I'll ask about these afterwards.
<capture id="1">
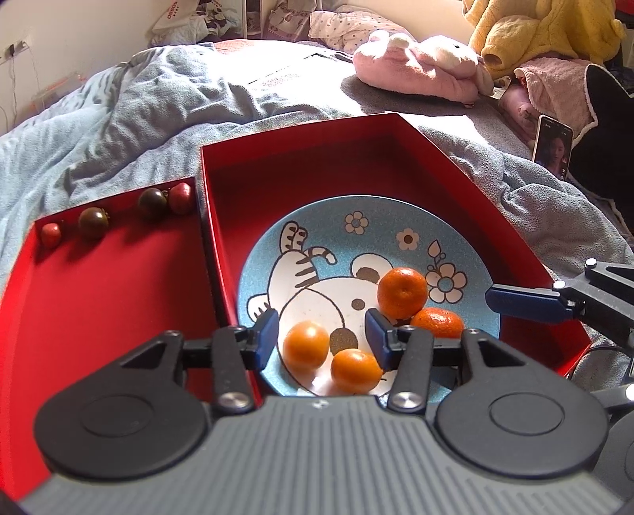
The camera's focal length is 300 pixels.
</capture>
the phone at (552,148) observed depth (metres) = 0.374
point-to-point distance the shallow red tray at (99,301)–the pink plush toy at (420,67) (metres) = 0.766
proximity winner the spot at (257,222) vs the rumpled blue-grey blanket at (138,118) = spot at (257,222)
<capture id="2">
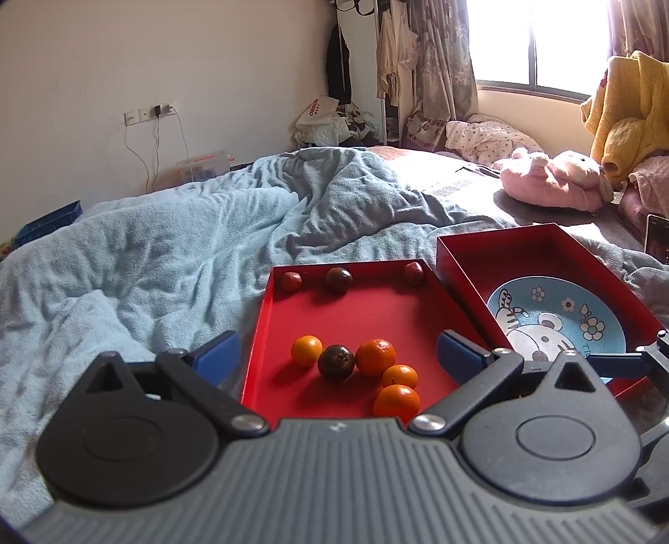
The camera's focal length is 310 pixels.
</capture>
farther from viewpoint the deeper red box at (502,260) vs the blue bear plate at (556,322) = deeper red box
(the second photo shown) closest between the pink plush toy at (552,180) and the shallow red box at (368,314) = shallow red box
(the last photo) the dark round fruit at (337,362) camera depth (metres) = 0.282
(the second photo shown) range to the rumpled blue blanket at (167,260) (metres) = 0.437
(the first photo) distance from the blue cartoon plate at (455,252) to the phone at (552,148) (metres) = 0.353
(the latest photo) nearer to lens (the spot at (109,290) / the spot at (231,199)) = spot at (109,290)
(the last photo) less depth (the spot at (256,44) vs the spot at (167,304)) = spot at (167,304)
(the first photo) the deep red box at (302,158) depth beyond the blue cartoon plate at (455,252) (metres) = 0.072
